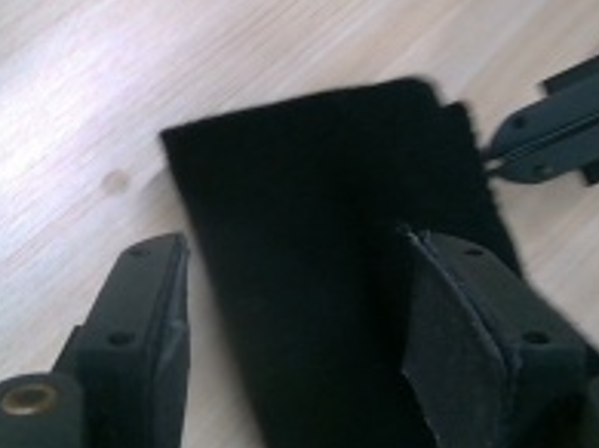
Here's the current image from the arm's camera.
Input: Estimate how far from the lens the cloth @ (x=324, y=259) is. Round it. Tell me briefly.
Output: About 15 cm from the camera.
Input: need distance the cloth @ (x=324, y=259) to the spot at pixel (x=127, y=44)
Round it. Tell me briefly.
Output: Somewhere around 7 cm.
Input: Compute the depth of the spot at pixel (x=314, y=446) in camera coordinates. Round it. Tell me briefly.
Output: 15 cm, roughly.
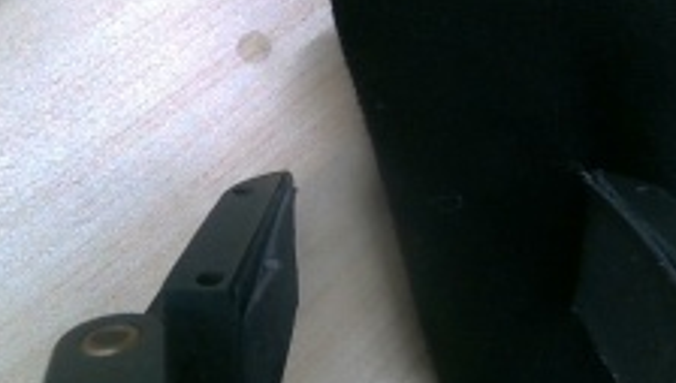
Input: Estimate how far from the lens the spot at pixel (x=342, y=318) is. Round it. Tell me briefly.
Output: About 12 cm from the camera.
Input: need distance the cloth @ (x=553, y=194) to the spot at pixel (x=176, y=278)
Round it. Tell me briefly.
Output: Somewhere around 5 cm.
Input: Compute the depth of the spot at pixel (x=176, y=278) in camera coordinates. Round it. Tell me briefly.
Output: 8 cm, roughly.
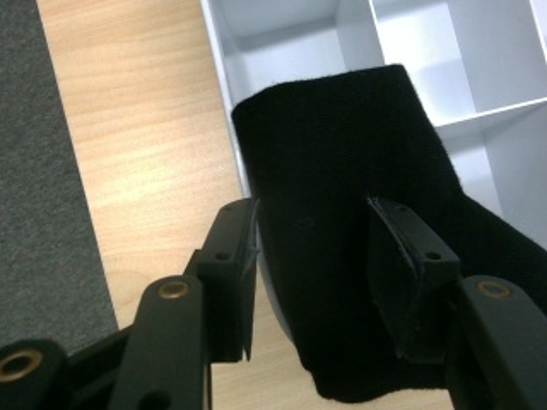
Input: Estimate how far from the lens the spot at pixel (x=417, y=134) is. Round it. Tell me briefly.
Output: About 11 cm from the camera.
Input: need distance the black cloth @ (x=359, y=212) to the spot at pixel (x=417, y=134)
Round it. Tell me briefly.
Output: Somewhere around 3 cm.
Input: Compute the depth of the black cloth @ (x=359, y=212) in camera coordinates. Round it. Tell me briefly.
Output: 10 cm, roughly.
